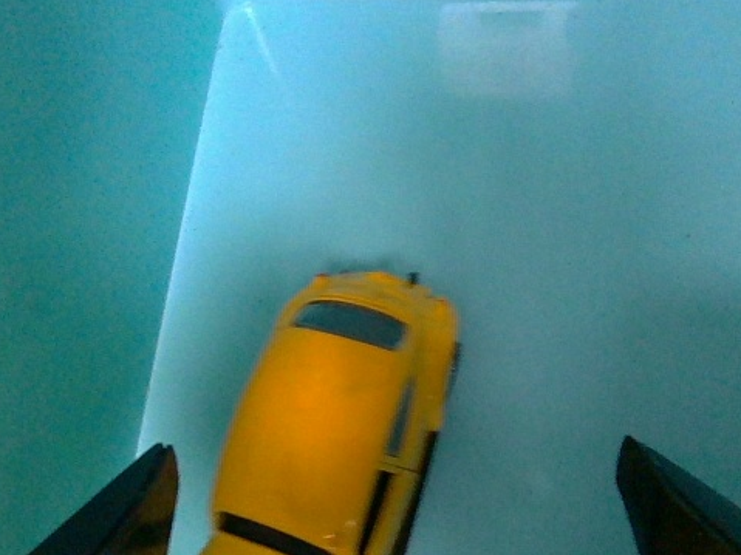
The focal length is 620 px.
How much must you move, and which ways, to put your fingers on the yellow beetle toy near <325, 487>? Answer in centimeters.

left by 1.0 / down by 2.0 / forward by 1.1

